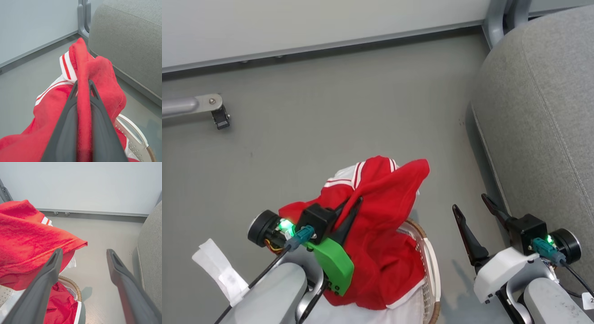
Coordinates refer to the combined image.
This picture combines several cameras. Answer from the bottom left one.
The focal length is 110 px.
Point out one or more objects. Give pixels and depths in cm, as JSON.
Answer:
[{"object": "basket", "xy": [73, 285], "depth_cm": 34.3}]

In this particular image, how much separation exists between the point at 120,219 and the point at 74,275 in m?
0.499

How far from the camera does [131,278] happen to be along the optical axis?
0.241ft

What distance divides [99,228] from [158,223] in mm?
419

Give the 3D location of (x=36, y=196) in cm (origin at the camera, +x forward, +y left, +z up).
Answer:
(72.8, 29.5, 30.9)

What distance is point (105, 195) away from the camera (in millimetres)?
632

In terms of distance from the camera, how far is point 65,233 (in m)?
0.176

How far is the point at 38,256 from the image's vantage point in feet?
0.558

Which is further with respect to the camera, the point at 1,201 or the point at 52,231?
the point at 1,201

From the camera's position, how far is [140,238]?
433 mm

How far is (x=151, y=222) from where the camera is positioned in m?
0.353

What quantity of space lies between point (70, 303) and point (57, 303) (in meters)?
0.035

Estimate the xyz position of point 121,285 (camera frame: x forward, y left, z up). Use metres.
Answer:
(0.076, -0.027, -0.029)

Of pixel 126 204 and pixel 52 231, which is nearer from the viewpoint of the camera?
pixel 52 231

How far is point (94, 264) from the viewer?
21.81 inches

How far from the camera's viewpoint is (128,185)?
566mm

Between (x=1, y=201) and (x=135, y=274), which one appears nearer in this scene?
(x=135, y=274)

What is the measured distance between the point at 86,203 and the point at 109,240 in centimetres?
27.2
